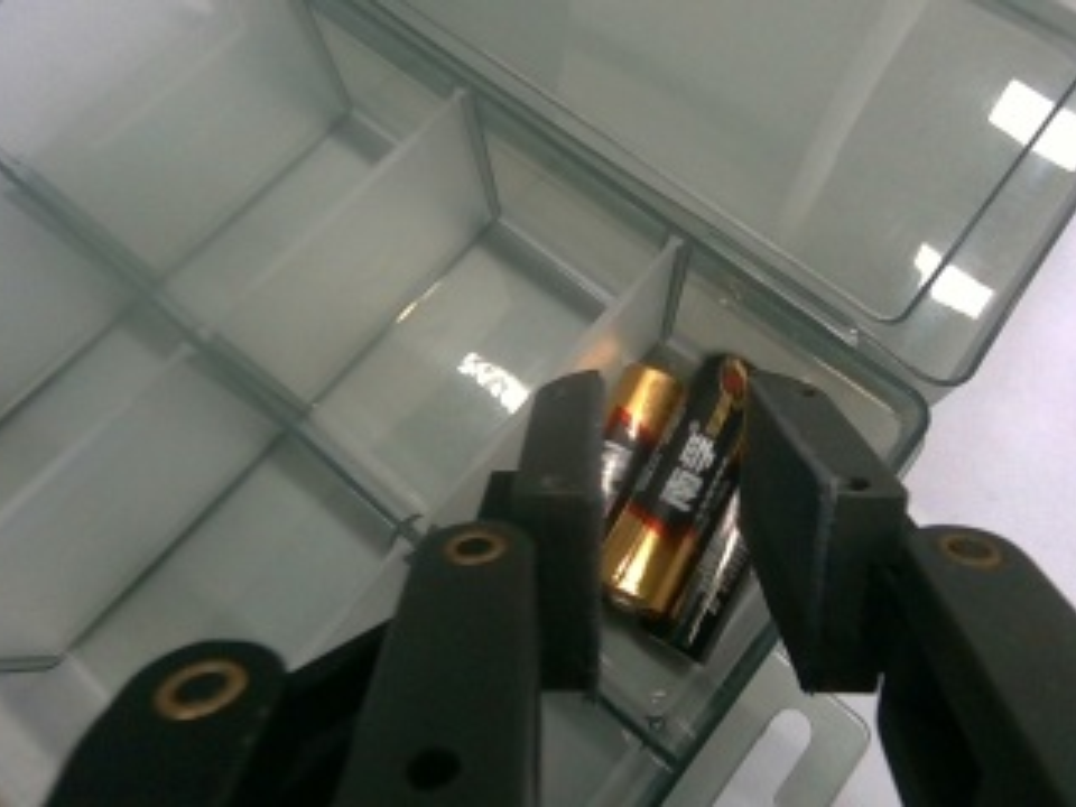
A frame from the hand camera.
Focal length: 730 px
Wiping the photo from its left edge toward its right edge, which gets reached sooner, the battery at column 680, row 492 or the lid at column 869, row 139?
The battery

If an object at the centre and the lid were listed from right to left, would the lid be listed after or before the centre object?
Before

